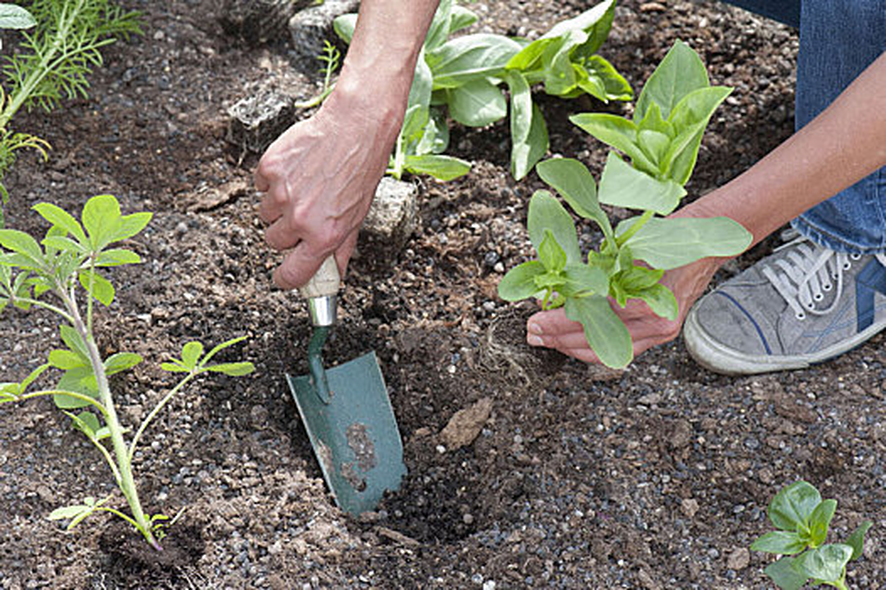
object length the small rock at (x=467, y=425): 5.2cm
the garden trowel at (x=347, y=408) grasp width: 7.3cm
the young plant at (x=634, y=231) width, estimated: 15.2cm
width of the small rock at (x=467, y=425) in scene: 2.6cm
depth of the small rock at (x=467, y=425): 113.1cm
